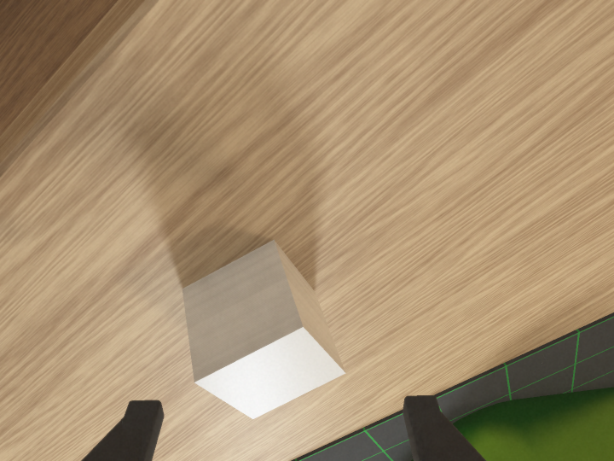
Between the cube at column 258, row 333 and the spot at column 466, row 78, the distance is 11.7 centimetres.
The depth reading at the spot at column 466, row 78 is 17.0 centimetres.
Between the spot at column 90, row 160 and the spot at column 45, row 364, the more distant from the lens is the spot at column 45, row 364.
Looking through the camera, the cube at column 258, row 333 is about 17.3 centimetres away.
